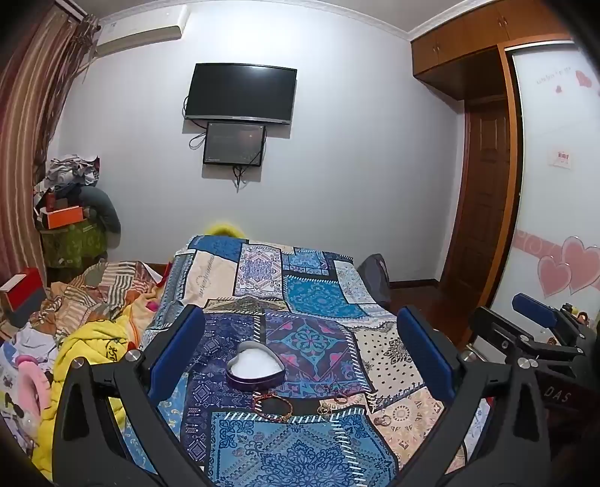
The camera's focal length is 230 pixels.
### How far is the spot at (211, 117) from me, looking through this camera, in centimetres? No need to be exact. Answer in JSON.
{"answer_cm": 127}

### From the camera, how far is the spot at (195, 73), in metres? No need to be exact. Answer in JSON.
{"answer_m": 1.14}

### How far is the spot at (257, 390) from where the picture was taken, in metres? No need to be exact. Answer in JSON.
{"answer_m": 0.32}

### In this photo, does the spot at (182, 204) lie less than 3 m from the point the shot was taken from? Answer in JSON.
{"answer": true}

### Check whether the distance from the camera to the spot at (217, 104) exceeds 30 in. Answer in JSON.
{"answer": true}

